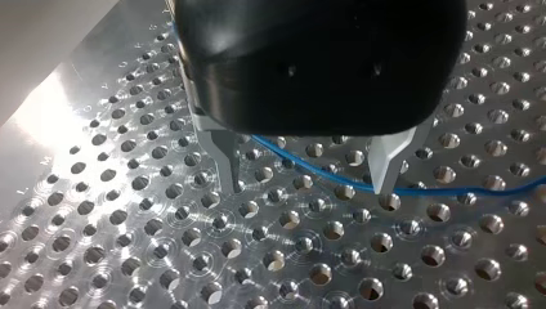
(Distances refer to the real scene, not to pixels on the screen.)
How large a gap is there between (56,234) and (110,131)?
0.065m

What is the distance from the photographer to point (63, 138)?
22.7cm

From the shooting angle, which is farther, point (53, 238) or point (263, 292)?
point (53, 238)

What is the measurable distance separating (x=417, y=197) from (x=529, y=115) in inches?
2.85

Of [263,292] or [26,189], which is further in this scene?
[26,189]

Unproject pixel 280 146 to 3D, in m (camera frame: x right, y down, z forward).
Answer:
(0.001, -0.011, 0.200)

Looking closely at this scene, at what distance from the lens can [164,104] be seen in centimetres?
23.1

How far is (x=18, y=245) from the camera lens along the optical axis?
188mm

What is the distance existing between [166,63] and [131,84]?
0.026 metres

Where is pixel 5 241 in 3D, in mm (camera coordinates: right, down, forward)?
(-132, 36, 191)

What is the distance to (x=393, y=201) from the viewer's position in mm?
174

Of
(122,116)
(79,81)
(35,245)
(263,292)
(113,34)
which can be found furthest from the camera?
(113,34)

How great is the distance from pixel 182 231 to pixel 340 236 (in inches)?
2.82

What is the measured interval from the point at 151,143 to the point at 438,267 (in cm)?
15.4

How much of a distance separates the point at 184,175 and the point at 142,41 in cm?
12.6

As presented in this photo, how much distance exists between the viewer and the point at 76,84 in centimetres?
25.5

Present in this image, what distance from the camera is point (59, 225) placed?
19.1cm

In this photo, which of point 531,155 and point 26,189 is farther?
point 26,189

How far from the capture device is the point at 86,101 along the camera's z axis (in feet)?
0.799

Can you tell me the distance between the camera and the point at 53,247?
18.5cm

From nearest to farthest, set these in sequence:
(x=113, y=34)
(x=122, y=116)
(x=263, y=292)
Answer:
(x=263, y=292) < (x=122, y=116) < (x=113, y=34)

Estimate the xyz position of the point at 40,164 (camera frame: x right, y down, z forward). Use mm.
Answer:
(-131, -1, 218)

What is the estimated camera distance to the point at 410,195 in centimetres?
17.2
